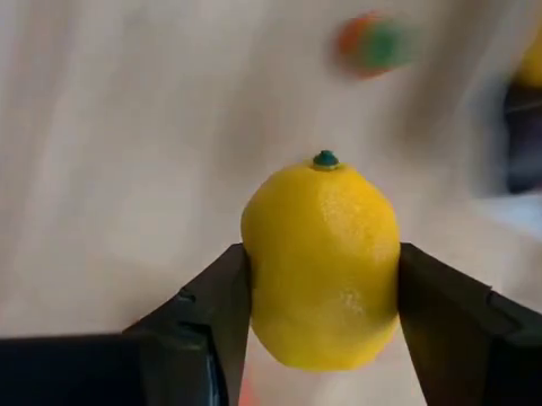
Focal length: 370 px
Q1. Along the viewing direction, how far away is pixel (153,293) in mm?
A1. 244

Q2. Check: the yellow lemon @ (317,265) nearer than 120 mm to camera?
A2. Yes

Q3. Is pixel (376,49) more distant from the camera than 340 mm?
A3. No

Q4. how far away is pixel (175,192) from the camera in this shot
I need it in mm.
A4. 228

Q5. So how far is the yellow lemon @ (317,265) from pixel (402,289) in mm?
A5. 24

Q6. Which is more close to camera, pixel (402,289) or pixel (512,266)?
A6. pixel (402,289)

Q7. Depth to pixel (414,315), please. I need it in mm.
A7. 86

